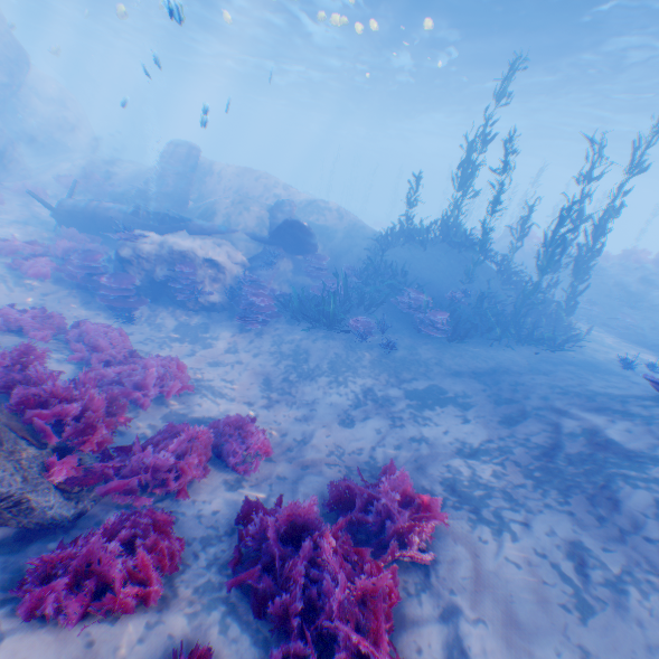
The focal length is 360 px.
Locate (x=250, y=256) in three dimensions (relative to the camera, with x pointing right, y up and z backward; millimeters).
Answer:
(-3094, 2844, -14146)

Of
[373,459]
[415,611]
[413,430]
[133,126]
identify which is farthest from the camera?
[133,126]

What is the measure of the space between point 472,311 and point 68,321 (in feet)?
42.1

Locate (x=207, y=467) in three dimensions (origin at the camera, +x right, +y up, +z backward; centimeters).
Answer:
(-185, -210, -551)

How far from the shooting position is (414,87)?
3180 centimetres

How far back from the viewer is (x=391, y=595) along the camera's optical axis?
3576 millimetres

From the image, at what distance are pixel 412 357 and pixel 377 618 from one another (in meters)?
7.77

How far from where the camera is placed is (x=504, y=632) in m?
3.50

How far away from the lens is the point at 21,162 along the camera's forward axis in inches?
788

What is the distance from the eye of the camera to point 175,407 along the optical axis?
729 cm

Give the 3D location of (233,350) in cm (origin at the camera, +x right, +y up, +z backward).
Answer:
(-294, -66, -1109)

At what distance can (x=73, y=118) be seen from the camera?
88.9 feet

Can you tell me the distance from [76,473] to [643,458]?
25.1 ft

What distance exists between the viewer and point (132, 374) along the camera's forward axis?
7.45 m

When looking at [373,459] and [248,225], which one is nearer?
[373,459]

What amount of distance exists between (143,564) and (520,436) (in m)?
6.16

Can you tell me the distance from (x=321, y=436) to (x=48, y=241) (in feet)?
46.5

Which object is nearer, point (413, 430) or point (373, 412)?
point (413, 430)

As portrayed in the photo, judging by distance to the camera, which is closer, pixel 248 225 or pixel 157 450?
pixel 157 450

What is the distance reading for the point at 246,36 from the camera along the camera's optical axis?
28879 millimetres

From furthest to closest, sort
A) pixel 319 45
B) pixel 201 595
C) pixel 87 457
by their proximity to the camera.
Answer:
pixel 319 45 → pixel 87 457 → pixel 201 595

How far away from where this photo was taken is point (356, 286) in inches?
539

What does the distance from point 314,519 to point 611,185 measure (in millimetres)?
76307
